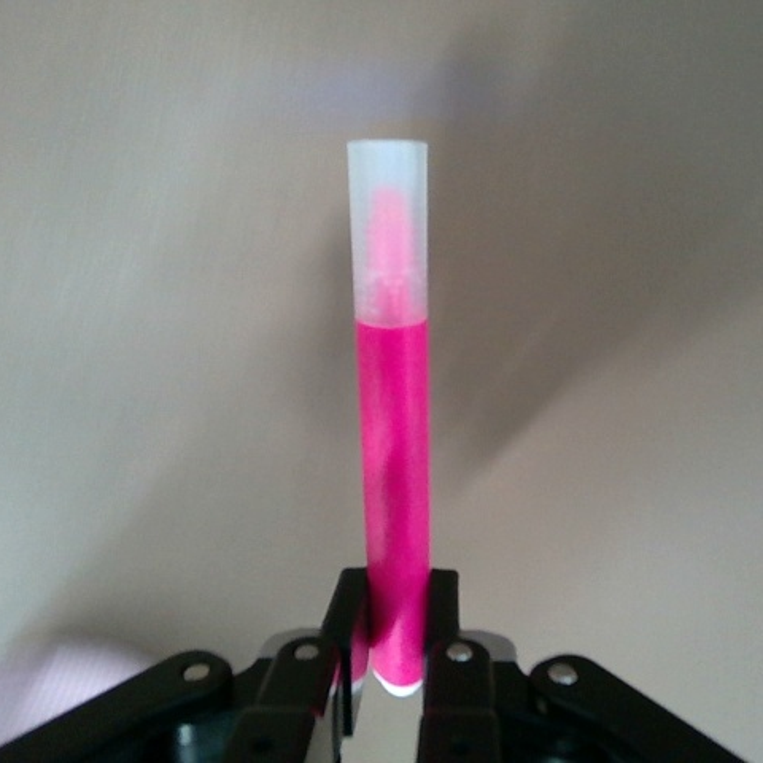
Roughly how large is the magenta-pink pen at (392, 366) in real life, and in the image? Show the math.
Actual size ≈ 12.7 cm
Opposite edges: (386, 140), (402, 696)
Apparent size = √((402 - 386)² + (696 - 140)²) = 556 px
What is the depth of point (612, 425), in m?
0.213
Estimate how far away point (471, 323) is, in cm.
18.9
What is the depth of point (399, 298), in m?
0.125
